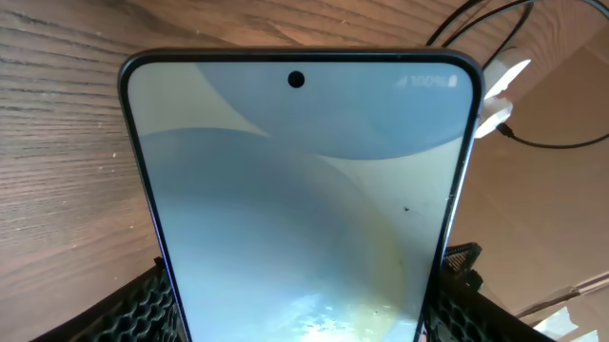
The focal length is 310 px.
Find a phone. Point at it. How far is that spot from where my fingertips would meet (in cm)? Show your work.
Where the fingertips would meet: pixel (302, 280), depth ≈ 9.5 cm
Phone: pixel (303, 143), depth ≈ 6.8 cm
Ahead = object depth - fingertip depth = 6.8 - 9.5 = -2.7 cm
Right of the fingertips ≈ 0.0 cm
Down from the fingertips ≈ -4.0 cm
Total distance = √(ahead² + right² + down²) = √((-2.7)² + 0.0² + (-4.0)²) = 4.8 cm
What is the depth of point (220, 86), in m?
0.06
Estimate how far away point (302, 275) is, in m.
0.09
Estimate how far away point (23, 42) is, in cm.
9.6
